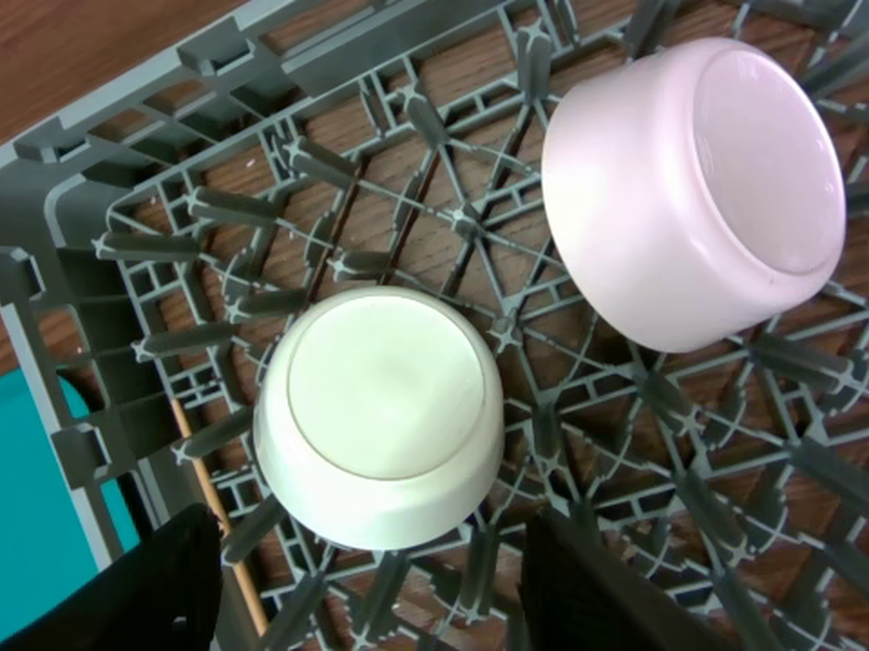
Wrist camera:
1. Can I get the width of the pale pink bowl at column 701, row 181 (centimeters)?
10.4
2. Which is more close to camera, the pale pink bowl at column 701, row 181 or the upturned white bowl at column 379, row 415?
pale pink bowl
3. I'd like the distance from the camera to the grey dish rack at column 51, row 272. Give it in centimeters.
31.1
